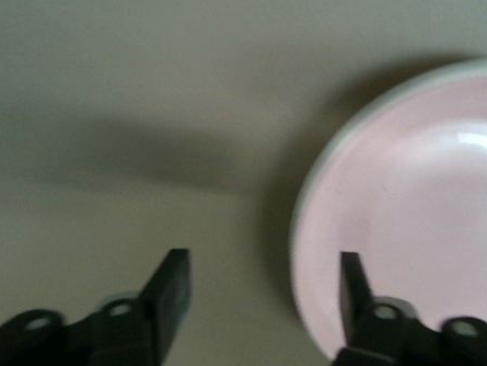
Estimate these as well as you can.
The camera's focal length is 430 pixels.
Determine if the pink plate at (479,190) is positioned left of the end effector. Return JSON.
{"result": false}

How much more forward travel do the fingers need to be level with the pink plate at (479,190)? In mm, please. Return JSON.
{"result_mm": 71}

